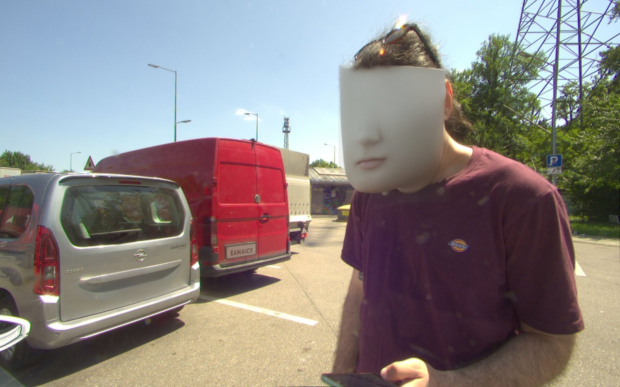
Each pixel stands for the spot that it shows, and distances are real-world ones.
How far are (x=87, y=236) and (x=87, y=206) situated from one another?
1.15 feet

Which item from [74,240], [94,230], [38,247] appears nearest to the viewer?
[38,247]

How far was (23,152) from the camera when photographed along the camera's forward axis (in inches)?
2692

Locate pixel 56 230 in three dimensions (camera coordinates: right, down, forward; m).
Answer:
(-2.21, 0.26, 2.75)

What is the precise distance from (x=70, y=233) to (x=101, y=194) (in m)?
0.51

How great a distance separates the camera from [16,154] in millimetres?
66547

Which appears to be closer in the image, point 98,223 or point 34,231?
point 34,231

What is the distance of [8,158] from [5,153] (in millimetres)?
1658

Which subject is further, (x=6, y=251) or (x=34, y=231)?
(x=6, y=251)

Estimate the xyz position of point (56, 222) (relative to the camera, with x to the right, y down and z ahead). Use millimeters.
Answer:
(-2210, 189, 2761)

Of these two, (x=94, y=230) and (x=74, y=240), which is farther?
(x=94, y=230)

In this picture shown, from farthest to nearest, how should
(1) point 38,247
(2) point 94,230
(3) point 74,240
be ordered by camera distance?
(2) point 94,230 → (3) point 74,240 → (1) point 38,247

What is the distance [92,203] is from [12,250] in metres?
0.72

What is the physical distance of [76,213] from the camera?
3.04 meters

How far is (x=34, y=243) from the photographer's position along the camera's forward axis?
259cm

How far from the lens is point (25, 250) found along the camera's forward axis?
8.71ft

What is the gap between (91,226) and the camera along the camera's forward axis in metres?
3.15

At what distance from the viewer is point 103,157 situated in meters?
7.24

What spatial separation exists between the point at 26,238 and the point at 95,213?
2.08 feet

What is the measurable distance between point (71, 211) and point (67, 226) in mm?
165

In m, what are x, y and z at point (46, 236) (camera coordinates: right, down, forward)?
(-2.24, 0.30, 2.69)

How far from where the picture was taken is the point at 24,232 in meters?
3.23

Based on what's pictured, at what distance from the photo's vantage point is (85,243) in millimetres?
2884
